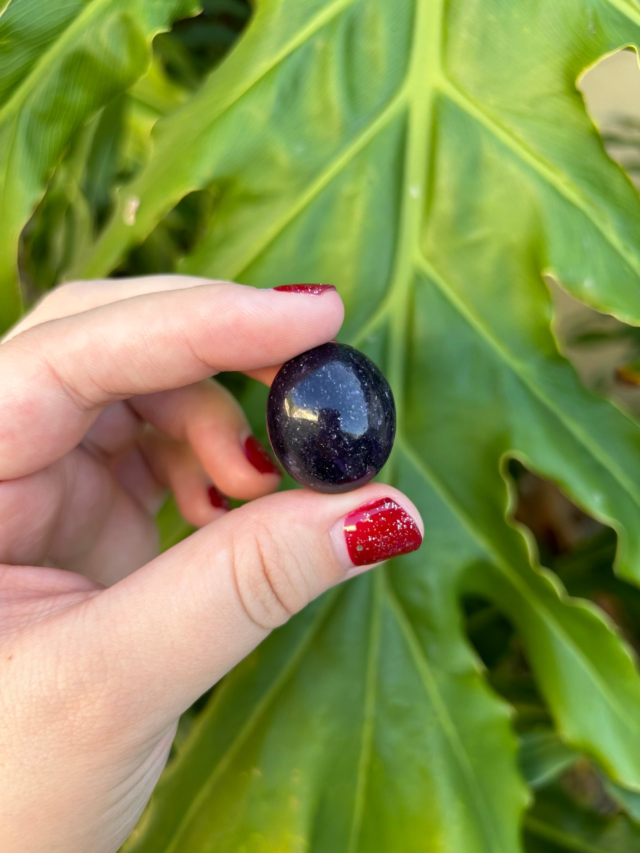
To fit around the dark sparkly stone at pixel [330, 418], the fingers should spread 2 cm.
